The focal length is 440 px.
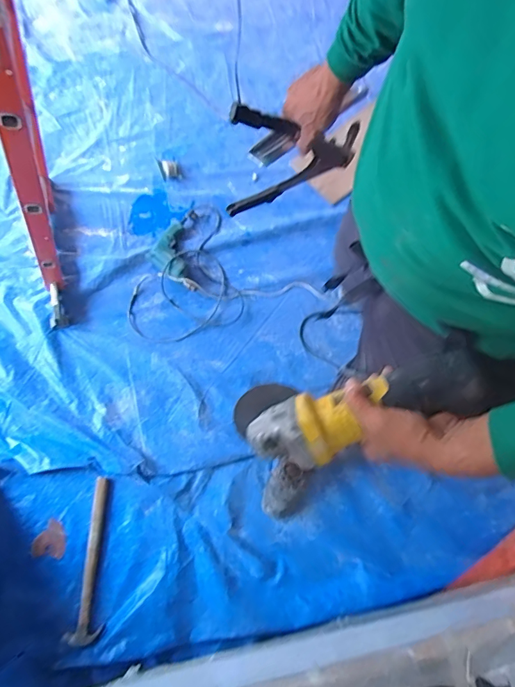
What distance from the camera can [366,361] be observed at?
640 mm

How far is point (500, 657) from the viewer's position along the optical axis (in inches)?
30.94

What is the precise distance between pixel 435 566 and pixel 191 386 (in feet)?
2.93

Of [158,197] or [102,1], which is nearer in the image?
[158,197]

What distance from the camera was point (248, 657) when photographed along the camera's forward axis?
3.440 feet

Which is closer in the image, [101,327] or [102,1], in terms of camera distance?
[101,327]

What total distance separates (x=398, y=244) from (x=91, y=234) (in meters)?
1.41

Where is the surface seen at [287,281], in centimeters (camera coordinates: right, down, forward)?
(10.4, -21.6, 152.3)

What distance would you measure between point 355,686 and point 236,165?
1.55 meters

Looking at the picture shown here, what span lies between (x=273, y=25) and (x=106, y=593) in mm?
2224

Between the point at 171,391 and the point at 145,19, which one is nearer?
the point at 171,391

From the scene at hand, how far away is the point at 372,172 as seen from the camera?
395 mm

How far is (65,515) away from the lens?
1325mm

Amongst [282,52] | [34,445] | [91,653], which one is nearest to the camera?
[91,653]

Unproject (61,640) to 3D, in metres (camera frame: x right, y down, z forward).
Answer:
(-0.546, 0.829, 1.216)

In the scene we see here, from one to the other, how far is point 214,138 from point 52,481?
136.1cm

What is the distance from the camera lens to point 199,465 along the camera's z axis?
1.33m

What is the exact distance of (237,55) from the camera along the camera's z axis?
70.78 inches

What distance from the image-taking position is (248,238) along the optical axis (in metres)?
1.56

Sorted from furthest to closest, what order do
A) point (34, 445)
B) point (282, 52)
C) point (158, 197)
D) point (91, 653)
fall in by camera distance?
point (282, 52) > point (158, 197) > point (34, 445) > point (91, 653)

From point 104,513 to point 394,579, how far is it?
0.87 meters

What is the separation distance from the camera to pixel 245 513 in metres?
1.29

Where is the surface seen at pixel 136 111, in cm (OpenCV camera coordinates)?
(-48.0, -91.9, 172.4)
